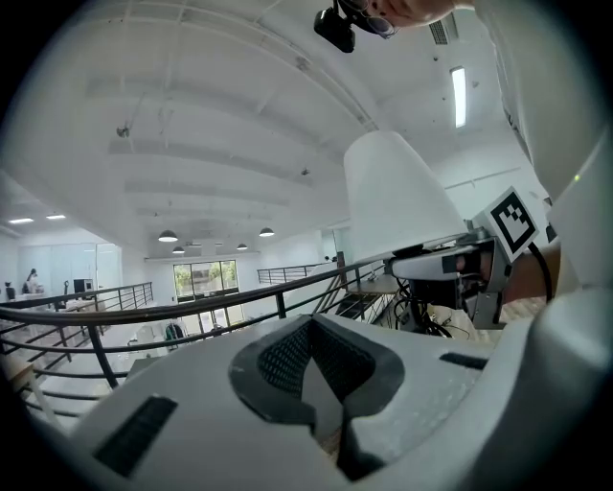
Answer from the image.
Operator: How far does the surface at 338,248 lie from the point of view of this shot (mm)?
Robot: 6796 mm.
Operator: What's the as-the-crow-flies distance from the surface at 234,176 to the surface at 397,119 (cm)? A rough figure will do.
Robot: 448 cm.
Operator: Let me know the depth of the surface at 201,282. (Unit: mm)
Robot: 7366 mm.
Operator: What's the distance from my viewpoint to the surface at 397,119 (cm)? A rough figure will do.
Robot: 215 cm.
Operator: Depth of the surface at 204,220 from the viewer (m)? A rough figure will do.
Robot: 5.85 m.
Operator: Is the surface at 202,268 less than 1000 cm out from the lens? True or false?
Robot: True.
